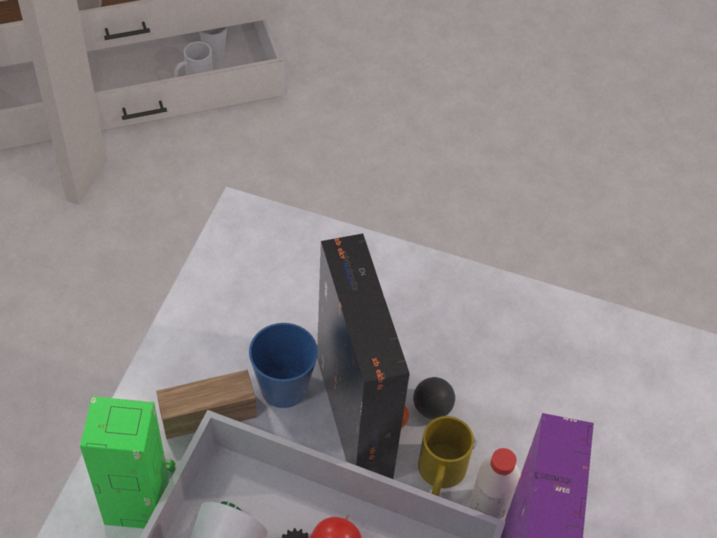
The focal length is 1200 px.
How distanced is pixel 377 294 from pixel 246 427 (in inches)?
10.27

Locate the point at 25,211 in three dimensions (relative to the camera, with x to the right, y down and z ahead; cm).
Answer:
(-77.9, -13.4, 279.8)

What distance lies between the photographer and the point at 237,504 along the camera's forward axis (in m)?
1.531

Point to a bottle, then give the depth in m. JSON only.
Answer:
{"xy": [496, 484], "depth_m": 1.453}

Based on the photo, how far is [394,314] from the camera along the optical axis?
1.717 metres

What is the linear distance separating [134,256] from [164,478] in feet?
4.254

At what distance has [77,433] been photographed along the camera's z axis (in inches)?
97.17

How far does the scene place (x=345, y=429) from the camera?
60.29 inches

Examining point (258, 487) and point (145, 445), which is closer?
point (145, 445)

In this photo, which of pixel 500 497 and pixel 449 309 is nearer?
pixel 500 497

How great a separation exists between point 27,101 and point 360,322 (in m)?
1.873

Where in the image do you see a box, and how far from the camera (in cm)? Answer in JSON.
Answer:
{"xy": [124, 459], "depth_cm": 135.5}

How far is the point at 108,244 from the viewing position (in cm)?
275.3

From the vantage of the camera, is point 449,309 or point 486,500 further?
point 449,309

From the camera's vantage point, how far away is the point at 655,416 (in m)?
1.638

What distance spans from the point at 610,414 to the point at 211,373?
0.551 m

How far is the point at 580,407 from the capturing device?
1641 millimetres

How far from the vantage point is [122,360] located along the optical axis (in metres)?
2.575

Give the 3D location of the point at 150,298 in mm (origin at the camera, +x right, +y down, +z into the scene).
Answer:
(-464, 65, 2673)
